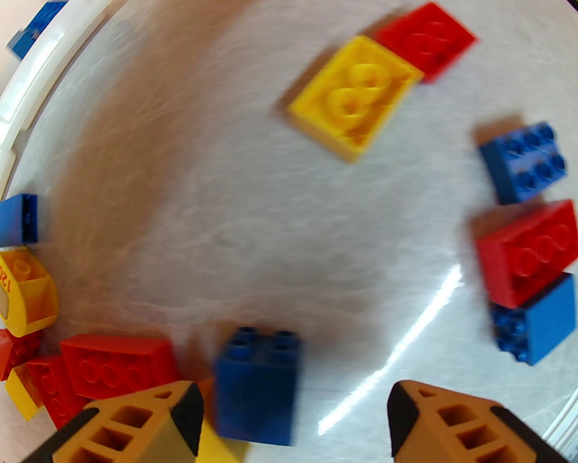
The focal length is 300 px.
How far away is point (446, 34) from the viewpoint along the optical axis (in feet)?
0.33

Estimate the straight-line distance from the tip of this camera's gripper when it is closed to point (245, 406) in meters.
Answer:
0.02

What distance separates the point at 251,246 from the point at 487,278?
111 mm

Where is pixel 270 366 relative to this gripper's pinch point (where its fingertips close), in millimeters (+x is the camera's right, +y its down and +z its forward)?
(-1, -2, 8)

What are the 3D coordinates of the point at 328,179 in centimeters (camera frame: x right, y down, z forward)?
(1.7, -2.7, 12.8)

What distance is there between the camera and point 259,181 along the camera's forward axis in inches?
5.10

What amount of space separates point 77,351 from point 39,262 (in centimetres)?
7.0

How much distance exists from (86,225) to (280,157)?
0.11 m

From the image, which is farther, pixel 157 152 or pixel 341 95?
pixel 157 152

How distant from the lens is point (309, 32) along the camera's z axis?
0.412ft

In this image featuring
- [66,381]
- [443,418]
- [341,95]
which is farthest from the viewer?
[66,381]

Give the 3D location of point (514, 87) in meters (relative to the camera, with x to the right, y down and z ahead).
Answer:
(0.134, -0.092, 0.118)

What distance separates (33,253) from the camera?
14.1 centimetres

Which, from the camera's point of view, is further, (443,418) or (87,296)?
(87,296)

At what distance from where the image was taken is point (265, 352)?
0.11 m

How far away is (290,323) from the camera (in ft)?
0.43

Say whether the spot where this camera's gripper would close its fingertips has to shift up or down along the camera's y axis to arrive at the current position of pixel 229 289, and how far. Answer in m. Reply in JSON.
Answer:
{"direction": "up", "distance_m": 0.025}

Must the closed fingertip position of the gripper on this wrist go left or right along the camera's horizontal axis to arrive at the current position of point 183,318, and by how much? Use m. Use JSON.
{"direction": "left", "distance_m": 0.044}

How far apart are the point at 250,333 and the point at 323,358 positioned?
0.04m

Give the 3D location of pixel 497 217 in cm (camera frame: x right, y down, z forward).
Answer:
(10.4, -1.3, 12.2)

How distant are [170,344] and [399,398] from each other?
0.10 metres

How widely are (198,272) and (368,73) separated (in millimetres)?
112

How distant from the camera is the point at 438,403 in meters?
0.07

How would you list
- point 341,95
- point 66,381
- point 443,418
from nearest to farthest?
1. point 443,418
2. point 341,95
3. point 66,381

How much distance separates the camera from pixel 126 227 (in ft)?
0.44

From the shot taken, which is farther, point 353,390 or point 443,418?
point 353,390

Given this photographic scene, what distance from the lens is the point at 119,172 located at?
134 mm
